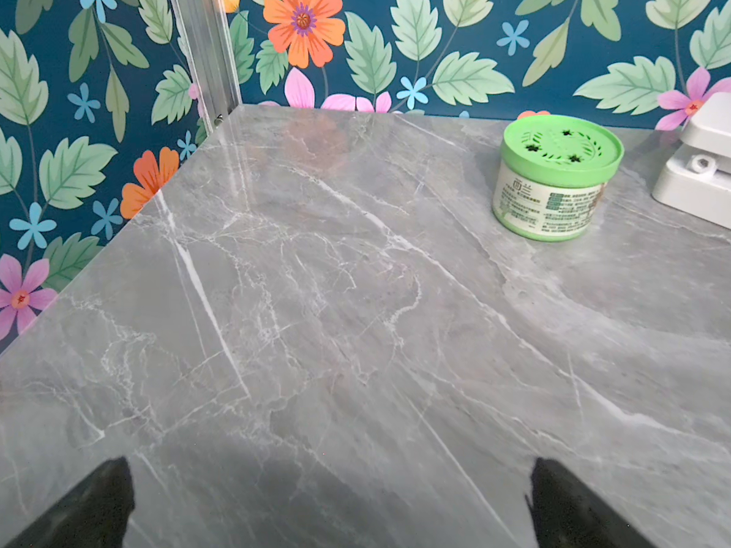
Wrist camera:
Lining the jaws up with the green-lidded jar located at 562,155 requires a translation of 13 cm right and 2 cm up.
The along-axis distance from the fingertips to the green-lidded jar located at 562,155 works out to 18 cm.
